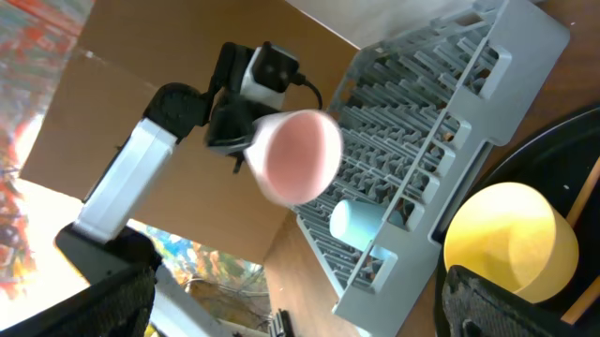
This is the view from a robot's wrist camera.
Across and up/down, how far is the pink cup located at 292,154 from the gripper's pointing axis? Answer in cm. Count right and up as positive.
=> (-0.6, -4.4)
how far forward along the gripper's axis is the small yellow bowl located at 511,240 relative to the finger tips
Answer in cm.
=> 19.2
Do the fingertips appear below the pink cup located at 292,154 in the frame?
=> yes
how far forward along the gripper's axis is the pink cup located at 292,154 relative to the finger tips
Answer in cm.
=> 21.2
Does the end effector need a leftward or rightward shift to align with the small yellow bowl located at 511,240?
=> right
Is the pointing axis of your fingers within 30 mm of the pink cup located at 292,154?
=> no
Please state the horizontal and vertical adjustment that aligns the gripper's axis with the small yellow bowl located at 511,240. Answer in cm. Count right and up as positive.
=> (22.8, -13.4)
